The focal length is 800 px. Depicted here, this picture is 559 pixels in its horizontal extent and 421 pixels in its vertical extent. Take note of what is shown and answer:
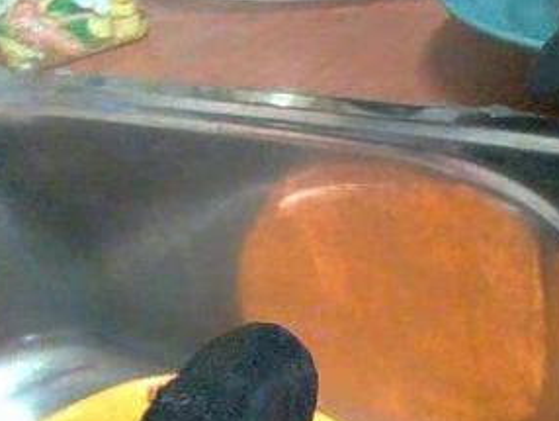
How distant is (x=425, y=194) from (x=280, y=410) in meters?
0.190

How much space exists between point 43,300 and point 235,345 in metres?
0.351

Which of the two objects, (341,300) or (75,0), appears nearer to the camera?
(341,300)

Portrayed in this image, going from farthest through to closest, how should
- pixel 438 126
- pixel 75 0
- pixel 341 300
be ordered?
1. pixel 75 0
2. pixel 341 300
3. pixel 438 126

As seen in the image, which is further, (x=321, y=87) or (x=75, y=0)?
(x=75, y=0)

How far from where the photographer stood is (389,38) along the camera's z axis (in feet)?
1.240

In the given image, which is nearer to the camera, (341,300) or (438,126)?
(438,126)

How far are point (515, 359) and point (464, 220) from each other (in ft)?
0.161

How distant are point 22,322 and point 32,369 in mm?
25

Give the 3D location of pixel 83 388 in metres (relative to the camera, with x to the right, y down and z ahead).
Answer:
(-0.099, 0.092, 0.419)

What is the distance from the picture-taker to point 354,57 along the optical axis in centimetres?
36.6

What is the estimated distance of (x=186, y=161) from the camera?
1.117 feet

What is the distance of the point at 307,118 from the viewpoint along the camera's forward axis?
0.305 meters

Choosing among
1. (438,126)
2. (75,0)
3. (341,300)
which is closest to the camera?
(438,126)

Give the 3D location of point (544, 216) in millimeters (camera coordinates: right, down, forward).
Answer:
(76, 1, 221)

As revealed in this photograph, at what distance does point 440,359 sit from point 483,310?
0.041 metres

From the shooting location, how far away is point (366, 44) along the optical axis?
1.240 feet

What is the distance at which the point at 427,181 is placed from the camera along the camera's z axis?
0.266 m

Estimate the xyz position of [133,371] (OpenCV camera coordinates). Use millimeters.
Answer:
(-73, 83, 416)

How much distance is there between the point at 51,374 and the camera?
0.425 m

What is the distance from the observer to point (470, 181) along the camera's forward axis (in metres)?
0.251

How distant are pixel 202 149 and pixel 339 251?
0.228ft

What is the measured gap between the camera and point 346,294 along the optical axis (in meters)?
0.320
